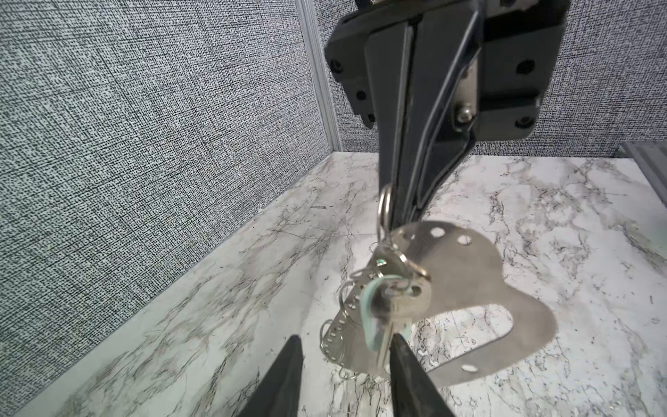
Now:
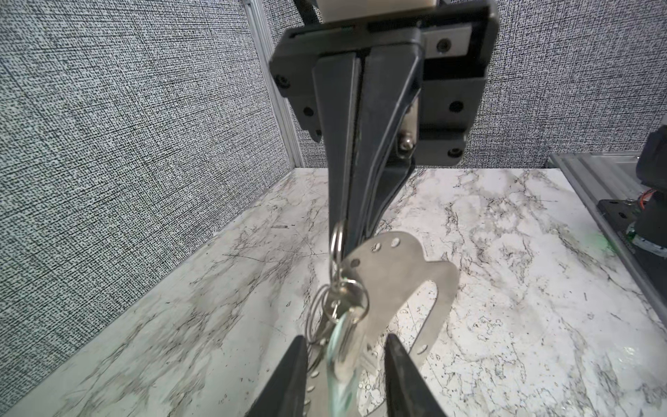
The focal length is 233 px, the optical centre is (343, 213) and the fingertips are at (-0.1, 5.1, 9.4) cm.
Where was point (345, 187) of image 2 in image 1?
[395, 155]
